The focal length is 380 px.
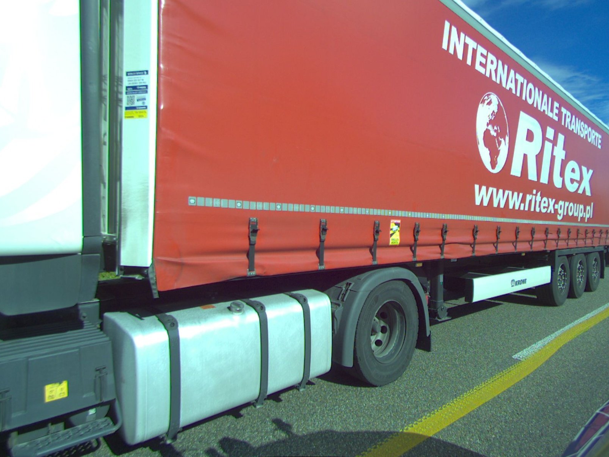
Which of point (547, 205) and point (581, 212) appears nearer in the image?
point (547, 205)

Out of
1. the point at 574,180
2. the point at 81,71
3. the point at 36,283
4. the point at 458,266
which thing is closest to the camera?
the point at 81,71

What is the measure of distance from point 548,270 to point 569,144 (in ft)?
7.81

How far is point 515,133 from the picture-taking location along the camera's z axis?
5415mm

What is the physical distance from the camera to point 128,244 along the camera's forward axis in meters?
2.02

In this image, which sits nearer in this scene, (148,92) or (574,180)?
(148,92)

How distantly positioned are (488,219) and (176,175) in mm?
4322

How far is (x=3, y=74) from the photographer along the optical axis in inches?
67.1

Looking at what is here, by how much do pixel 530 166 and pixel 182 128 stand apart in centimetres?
550

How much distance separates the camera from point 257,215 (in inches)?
121

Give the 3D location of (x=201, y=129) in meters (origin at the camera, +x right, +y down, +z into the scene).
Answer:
(-0.63, -0.58, 2.28)

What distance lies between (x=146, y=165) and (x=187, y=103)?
431mm

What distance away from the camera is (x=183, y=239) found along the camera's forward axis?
224 cm

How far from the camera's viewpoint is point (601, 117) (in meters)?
8.69

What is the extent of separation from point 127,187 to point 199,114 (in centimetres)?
60

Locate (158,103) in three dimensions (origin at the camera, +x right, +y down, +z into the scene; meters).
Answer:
(-0.86, -0.71, 2.22)

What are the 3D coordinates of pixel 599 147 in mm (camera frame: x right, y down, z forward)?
(6772, -1783, 8674)

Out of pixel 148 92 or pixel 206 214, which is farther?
pixel 206 214

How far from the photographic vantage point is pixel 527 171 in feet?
18.9

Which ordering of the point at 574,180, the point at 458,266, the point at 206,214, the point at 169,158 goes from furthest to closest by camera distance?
the point at 574,180 > the point at 458,266 > the point at 206,214 > the point at 169,158

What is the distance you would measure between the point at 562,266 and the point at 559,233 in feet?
3.02

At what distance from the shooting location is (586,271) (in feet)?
27.6

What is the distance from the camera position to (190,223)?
2.27 meters
